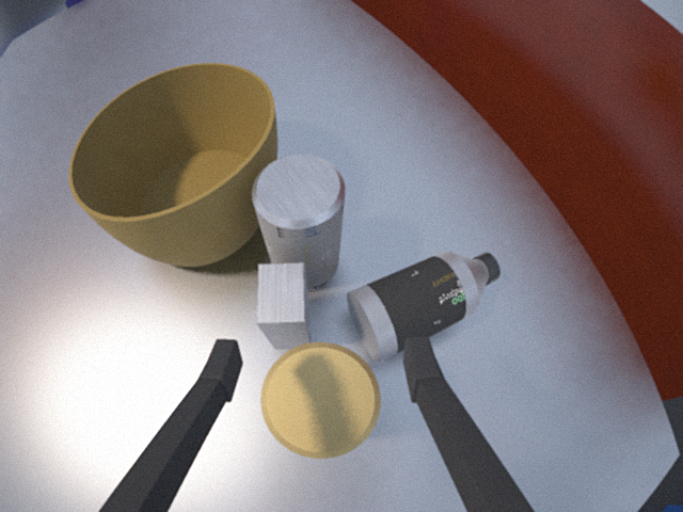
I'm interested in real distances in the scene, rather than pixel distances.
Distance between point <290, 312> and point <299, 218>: 0.062 meters
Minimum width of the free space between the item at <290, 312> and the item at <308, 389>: 0.020 meters
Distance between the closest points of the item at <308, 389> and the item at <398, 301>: 0.025 meters
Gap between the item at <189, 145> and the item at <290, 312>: 0.051 meters
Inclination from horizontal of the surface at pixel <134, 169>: 76 deg
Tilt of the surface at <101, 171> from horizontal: 84 deg
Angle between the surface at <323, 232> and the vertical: 0 deg
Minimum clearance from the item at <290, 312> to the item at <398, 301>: 0.033 meters
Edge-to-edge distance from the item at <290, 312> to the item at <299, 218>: 0.011 meters
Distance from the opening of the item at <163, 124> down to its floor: 0.116 meters
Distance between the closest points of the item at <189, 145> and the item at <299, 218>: 0.010 meters
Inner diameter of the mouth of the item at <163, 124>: 0.193 meters
